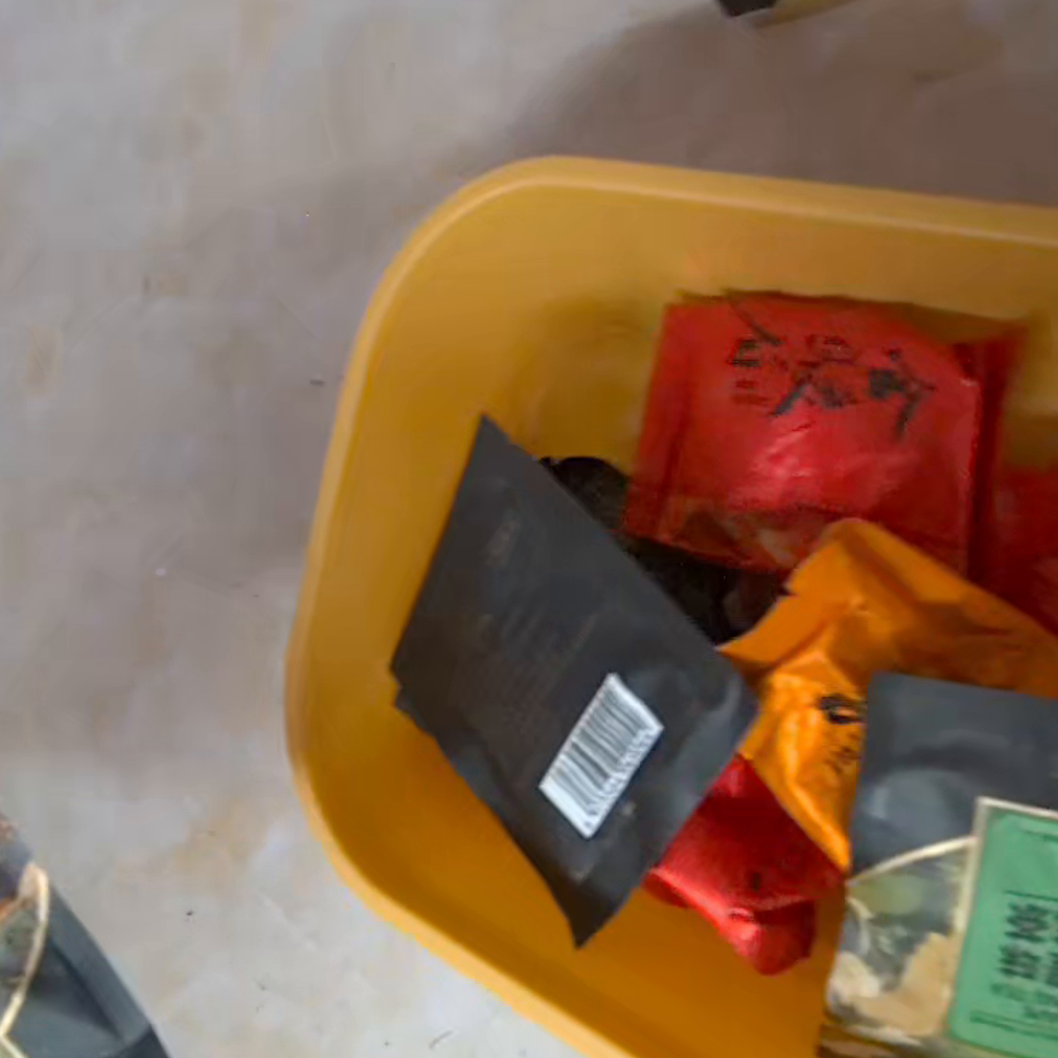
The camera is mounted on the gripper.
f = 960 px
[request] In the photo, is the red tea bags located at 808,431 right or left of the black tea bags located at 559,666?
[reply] right
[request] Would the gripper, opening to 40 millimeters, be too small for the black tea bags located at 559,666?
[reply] Yes.
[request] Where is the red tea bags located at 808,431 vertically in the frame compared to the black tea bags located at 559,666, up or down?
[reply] up
